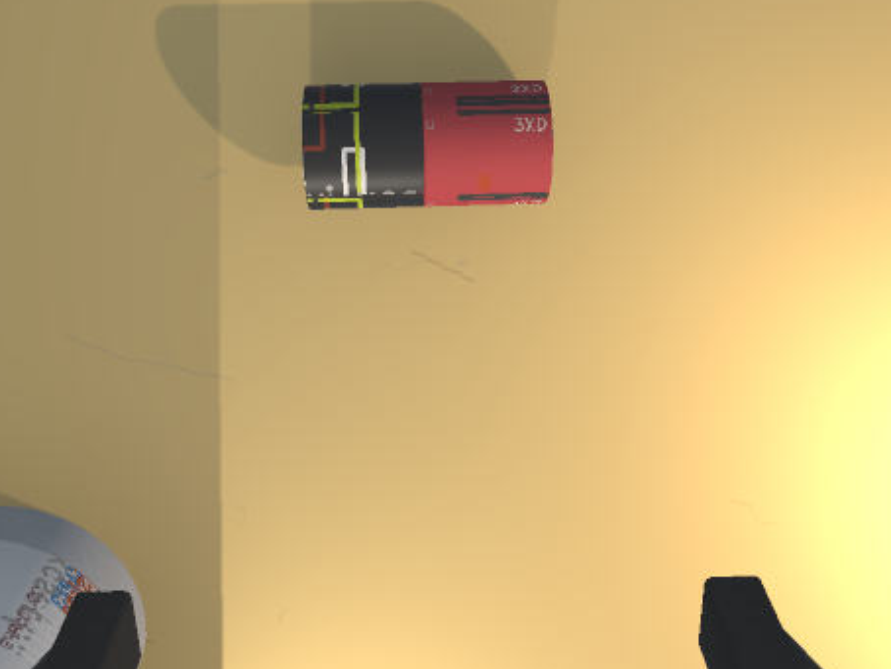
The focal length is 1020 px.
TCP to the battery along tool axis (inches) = 3.3
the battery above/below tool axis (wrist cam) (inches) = up by 1.7
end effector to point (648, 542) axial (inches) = 3.8
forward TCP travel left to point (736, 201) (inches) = 4.3
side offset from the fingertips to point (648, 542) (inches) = right by 2.2
